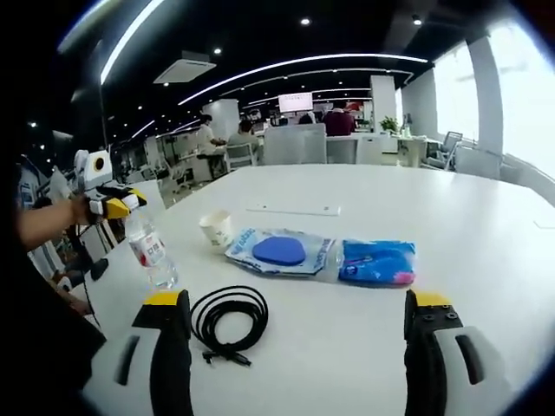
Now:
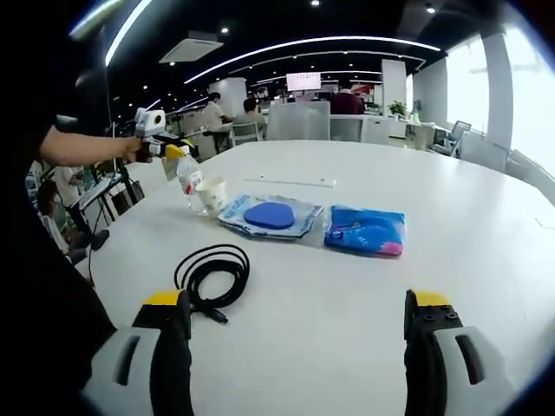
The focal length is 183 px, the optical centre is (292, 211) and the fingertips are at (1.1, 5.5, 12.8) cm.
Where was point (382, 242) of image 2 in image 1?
[395, 272]
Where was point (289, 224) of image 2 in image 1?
[300, 260]
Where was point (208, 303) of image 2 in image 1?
[228, 347]
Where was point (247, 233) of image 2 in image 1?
[258, 271]
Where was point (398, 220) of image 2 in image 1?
[408, 250]
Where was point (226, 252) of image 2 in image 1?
[240, 293]
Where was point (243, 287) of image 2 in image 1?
[262, 329]
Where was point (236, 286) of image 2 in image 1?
[255, 329]
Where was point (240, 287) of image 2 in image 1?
[260, 329]
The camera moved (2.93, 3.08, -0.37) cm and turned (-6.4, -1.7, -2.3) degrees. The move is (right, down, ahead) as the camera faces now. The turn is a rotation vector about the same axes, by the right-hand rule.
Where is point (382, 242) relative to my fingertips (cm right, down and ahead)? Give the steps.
Same point in image 1: (395, 272)
Lens distortion: too large to triangulate
Depth by eye ~ 26.8 cm
Right of the camera ~ 14.6 cm
Down from the camera ~ 5.0 cm
From the fingertips = (right, down, depth) - fingertips = (14.6, 5.0, 26.8) - (1.1, 5.5, 12.8) = (13.5, -0.5, 14.0) cm
Is that point where the fingertips would close? no
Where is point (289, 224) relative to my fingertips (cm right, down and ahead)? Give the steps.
Same point in image 1: (300, 260)
Lens distortion: small
Without the rotation = (300, 260) rotated by (6.4, 1.7, 2.3) degrees = (304, 239)
Parallax in x = 304 - 289 = 15 px
Pixels from centre = 304 - 292 = 12 px
Depth = (focal length * move right - pixels from centre * move ahead) / parallax = (183 * 2.93 - 12 * (-0.37)) / 15 = (536.19 - (-4.44)) / 15 = 540.63 / 15 = 36.0 cm
Right of the camera = (x - centre x) * depth / focal length = (289 - 292) * 36.0 / 183 = -0.6 cm
Down from the camera = (y - centre y) * depth / focal length = (224 - 211) * 36.0 / 183 = 2.6 cm
From the fingertips = (right, down, depth) - fingertips = (-0.6, 2.6, 36.0) - (1.1, 5.5, 12.8) = (-1.7, -2.9, 23.2) cm
Is that point where the fingertips would close? no
